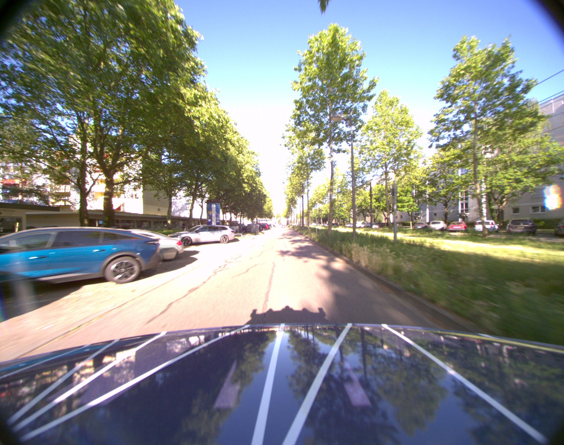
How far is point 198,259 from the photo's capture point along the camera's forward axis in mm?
9415

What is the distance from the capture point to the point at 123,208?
142ft

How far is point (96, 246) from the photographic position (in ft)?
16.2

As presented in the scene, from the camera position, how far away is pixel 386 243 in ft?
33.6

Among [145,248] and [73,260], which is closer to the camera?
[73,260]

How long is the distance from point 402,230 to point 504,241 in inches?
403

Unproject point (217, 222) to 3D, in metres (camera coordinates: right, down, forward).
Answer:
(-7.18, -0.23, 21.49)

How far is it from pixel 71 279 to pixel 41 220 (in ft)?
120

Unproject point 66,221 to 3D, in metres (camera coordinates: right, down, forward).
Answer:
(-30.11, -0.42, 27.50)

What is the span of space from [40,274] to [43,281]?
173 millimetres

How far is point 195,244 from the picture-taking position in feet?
45.9

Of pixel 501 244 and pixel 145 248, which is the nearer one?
pixel 145 248

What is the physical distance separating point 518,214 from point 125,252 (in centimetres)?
5653

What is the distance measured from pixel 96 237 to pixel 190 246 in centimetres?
934

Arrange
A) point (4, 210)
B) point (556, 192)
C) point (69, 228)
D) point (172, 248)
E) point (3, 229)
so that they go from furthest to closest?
point (556, 192) > point (69, 228) > point (3, 229) > point (4, 210) > point (172, 248)

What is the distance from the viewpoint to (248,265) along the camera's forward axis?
26.3 ft

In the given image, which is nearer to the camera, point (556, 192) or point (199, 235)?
point (199, 235)

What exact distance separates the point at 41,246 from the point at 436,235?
2227 cm

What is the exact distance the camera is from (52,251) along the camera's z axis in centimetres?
441

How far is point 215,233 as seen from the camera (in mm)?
14976

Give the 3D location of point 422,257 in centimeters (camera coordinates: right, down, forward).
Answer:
(441, 105, 625)

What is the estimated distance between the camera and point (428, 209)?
183 ft

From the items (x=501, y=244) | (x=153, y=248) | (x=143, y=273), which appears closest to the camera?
(x=143, y=273)
